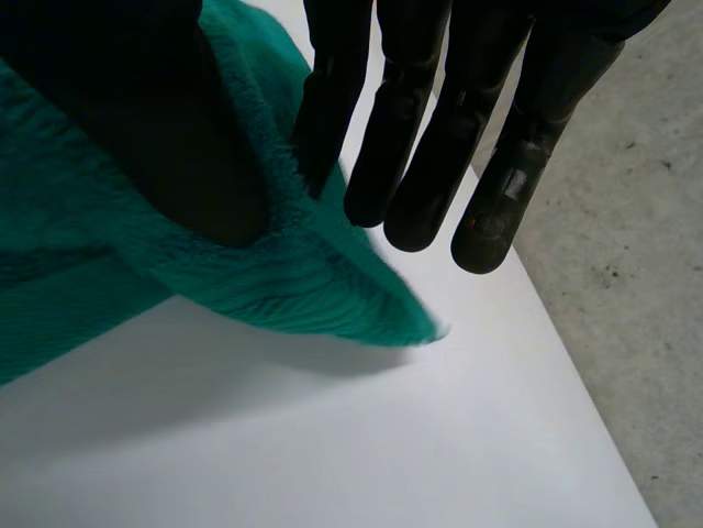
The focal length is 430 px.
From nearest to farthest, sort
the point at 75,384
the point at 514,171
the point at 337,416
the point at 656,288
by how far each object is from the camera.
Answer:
the point at 75,384 < the point at 514,171 < the point at 337,416 < the point at 656,288

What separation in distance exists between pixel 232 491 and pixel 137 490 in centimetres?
2.4

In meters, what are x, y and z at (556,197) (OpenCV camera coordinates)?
(0.235, -0.071, 0.486)

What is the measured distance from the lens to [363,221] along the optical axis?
5.54 inches

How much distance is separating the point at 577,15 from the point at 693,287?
0.423 m

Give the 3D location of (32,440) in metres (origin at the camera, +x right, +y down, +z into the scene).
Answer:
(-0.063, 0.036, 0.086)

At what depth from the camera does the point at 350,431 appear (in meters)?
0.152

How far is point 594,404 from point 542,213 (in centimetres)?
21.1

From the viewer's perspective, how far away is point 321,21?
0.417 ft

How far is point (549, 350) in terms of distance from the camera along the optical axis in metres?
0.408

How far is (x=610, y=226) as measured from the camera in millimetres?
450

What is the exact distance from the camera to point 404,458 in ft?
0.548

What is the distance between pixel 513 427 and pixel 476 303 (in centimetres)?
8.8

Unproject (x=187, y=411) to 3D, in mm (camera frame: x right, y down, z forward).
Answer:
(-42, 39, 112)

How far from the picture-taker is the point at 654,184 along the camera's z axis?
0.430 metres

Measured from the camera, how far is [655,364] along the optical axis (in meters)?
0.416

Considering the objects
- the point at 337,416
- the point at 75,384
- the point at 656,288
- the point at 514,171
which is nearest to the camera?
the point at 75,384

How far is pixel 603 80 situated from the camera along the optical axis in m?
0.467

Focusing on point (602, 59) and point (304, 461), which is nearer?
point (602, 59)

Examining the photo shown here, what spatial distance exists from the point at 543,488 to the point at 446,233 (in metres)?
0.178

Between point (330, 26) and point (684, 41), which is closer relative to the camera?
point (330, 26)

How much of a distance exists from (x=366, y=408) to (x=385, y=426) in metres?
0.011

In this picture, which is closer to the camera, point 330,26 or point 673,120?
point 330,26
